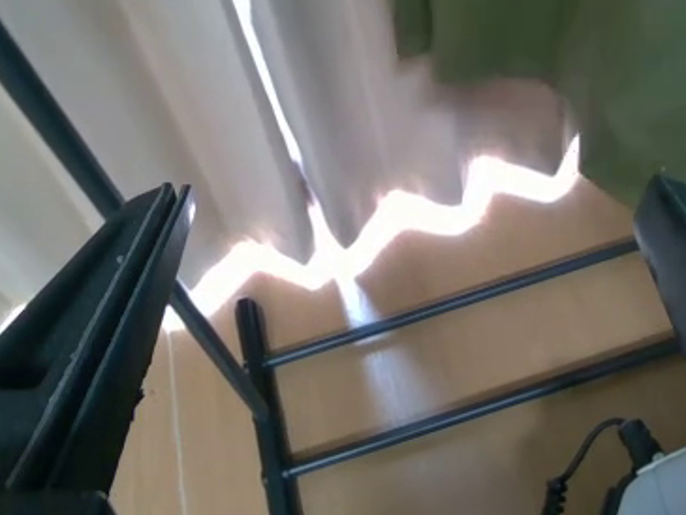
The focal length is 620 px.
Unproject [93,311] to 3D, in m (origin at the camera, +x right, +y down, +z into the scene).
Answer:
(-0.053, 0.011, 0.130)

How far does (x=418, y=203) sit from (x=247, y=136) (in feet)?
1.10

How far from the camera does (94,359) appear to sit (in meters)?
0.12

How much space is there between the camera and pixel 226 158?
0.84m

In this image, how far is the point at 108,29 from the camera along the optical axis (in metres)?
0.67

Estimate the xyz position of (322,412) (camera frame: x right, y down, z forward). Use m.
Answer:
(-0.030, 0.219, 0.877)

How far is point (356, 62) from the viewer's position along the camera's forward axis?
76.2 centimetres

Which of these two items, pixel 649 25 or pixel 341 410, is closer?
pixel 649 25

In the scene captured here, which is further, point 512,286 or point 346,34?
point 512,286

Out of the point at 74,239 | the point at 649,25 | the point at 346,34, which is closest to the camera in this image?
the point at 649,25

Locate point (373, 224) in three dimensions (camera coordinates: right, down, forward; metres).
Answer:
(0.049, -0.056, 1.007)

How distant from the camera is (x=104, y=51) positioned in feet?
2.23

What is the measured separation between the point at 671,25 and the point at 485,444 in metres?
0.58

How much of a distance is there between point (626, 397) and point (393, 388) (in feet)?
1.03

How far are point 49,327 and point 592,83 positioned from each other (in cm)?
48.3

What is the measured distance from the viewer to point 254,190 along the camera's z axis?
884mm

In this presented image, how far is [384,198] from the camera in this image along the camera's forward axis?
990mm

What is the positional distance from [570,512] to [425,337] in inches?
11.71

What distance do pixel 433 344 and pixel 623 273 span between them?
0.31 metres

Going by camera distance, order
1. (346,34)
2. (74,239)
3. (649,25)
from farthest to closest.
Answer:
(74,239)
(346,34)
(649,25)

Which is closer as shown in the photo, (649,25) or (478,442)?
(649,25)

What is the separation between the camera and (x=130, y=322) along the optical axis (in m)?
0.14

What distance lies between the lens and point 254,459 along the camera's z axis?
85.3cm
